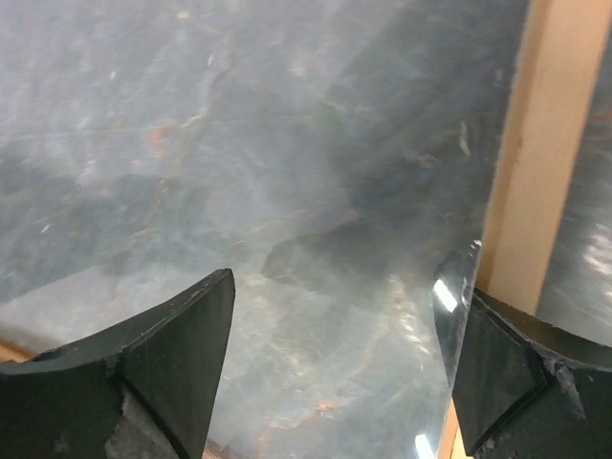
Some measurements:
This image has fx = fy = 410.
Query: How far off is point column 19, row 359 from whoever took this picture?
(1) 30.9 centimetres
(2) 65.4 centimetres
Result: (1) 30.9 centimetres
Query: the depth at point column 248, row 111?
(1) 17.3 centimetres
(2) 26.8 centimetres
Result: (1) 17.3 centimetres
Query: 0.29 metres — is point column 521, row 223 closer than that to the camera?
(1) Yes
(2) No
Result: (1) Yes
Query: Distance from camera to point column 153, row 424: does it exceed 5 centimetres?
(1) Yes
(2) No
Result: (1) Yes
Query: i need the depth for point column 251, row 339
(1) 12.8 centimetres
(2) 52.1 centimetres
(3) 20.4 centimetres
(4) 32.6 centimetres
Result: (3) 20.4 centimetres
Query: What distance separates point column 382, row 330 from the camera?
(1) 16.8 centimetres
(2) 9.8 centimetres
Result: (1) 16.8 centimetres
